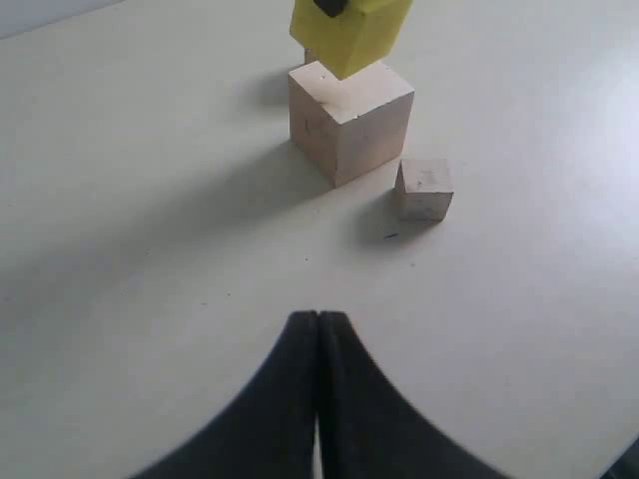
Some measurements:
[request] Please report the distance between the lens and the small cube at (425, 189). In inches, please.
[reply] 16.0 inches.
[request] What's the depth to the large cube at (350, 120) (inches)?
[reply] 15.6 inches.
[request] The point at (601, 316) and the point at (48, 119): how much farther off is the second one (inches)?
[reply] 4.9 inches.
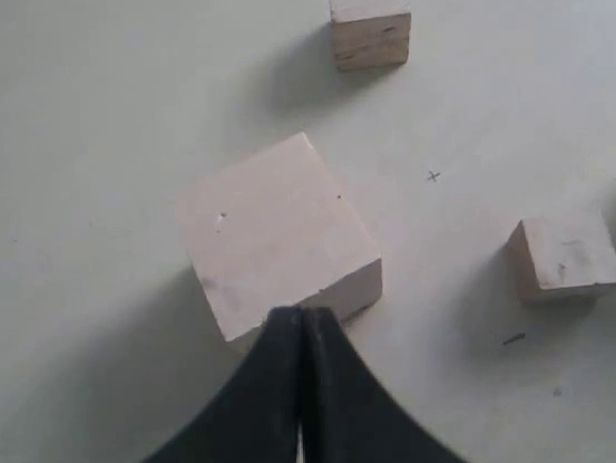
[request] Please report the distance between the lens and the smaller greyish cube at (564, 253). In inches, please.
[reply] 11.2 inches.
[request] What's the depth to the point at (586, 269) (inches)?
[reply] 11.0 inches.
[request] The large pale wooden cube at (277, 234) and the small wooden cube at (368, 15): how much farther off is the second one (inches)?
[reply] 3.3 inches.
